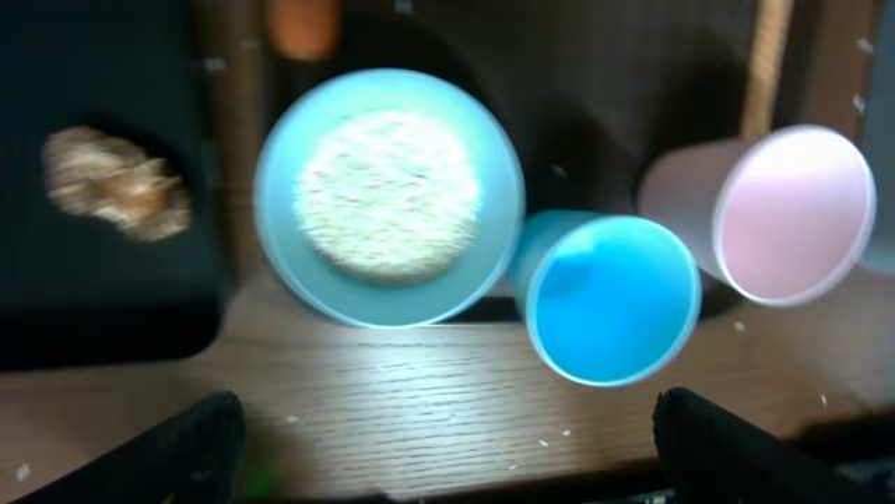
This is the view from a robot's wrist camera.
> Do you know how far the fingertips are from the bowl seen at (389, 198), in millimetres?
164
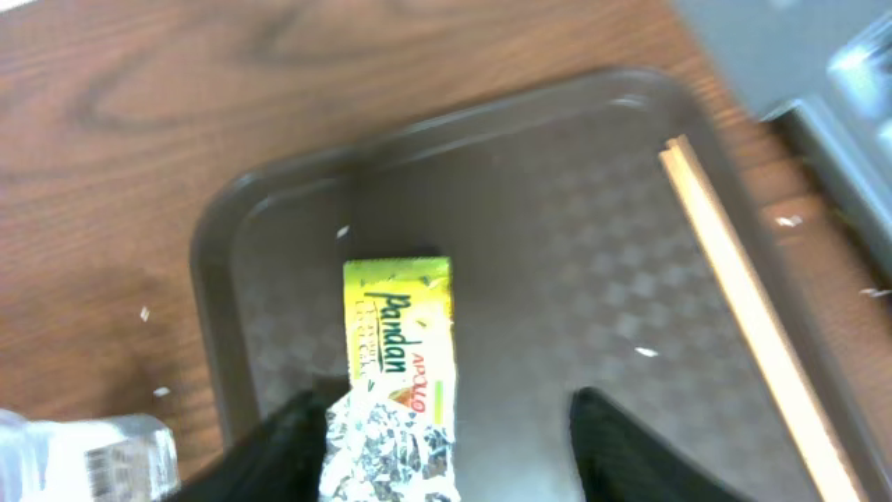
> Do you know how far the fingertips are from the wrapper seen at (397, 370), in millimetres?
126
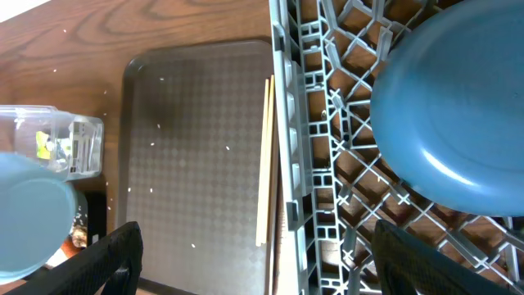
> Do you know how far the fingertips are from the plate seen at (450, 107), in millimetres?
204
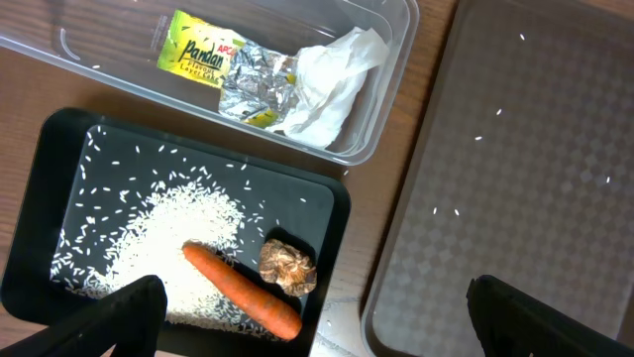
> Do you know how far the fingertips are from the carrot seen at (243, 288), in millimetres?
231
